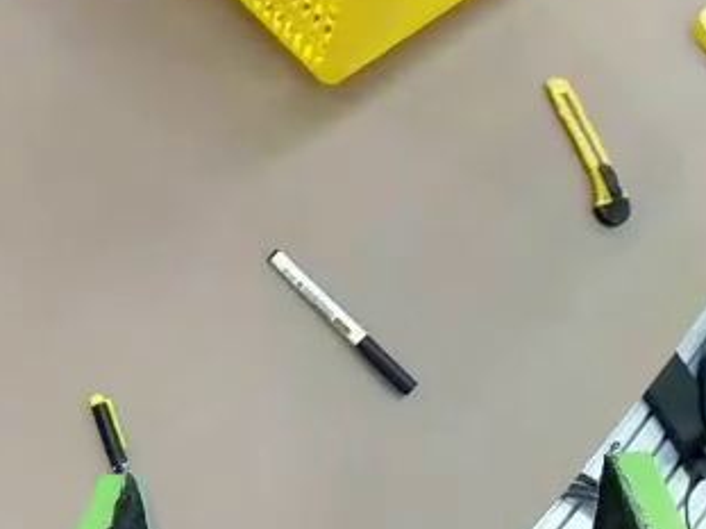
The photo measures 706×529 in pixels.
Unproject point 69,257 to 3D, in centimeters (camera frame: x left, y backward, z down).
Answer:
(19.3, -53.8, -0.4)

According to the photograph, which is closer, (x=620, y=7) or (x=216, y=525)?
(x=216, y=525)

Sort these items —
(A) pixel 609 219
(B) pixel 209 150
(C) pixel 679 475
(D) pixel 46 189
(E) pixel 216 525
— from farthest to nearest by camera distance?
1. (C) pixel 679 475
2. (A) pixel 609 219
3. (B) pixel 209 150
4. (D) pixel 46 189
5. (E) pixel 216 525

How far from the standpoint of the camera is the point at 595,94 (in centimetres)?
73.3

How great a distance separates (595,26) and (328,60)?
323 mm

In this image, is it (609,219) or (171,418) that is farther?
(609,219)

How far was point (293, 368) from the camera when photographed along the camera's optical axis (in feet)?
1.830

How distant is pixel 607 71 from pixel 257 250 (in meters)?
0.396

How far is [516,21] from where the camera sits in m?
0.738

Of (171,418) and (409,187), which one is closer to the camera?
(171,418)

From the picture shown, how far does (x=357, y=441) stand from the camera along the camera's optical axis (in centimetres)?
55.2

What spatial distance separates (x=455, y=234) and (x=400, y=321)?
0.086m

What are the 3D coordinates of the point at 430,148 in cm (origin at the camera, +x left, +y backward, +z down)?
(-6.2, -65.5, -9.3)

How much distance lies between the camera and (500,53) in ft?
2.349

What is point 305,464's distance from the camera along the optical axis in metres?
0.536

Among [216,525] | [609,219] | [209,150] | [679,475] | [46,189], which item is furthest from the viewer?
[679,475]

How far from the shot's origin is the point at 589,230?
0.674 metres

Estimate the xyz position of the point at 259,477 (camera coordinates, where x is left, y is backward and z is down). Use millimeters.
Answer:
(61, -524, 140)

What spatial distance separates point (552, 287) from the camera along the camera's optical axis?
2.106 ft

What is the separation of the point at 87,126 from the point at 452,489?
0.370 m

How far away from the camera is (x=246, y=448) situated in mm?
529

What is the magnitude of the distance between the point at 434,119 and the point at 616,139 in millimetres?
182

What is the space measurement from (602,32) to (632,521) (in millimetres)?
732
